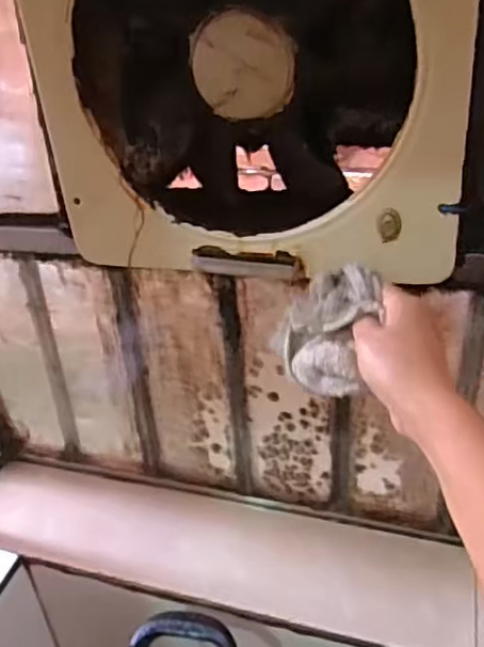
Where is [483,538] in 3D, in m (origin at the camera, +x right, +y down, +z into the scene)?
(0.129, 0.116, 0.373)

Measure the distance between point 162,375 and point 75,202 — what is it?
20.1 centimetres

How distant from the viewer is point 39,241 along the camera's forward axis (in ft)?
2.066

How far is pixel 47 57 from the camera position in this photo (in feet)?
1.653

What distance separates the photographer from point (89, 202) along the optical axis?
0.567 meters

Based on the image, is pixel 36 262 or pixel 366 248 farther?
pixel 36 262

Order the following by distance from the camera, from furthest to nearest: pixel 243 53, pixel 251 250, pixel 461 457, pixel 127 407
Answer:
pixel 127 407 > pixel 251 250 > pixel 243 53 > pixel 461 457

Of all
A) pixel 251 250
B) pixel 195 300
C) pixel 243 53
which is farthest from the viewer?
pixel 195 300

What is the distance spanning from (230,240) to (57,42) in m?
0.202

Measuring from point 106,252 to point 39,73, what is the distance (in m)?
0.158

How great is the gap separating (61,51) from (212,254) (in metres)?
0.197

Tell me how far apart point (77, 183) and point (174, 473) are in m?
0.352

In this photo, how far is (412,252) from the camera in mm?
510

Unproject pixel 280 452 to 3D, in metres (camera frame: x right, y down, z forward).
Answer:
(0.038, 0.131, 0.689)

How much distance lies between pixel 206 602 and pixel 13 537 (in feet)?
0.754

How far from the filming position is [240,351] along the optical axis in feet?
2.080

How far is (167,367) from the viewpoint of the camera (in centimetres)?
66.8

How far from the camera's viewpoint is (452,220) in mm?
492

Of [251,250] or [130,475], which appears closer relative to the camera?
[251,250]

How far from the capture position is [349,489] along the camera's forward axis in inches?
27.21

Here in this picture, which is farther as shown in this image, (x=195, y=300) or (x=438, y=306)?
(x=195, y=300)

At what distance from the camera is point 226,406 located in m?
0.679

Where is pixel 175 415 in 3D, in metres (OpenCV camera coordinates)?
(-0.071, 0.097, 0.705)
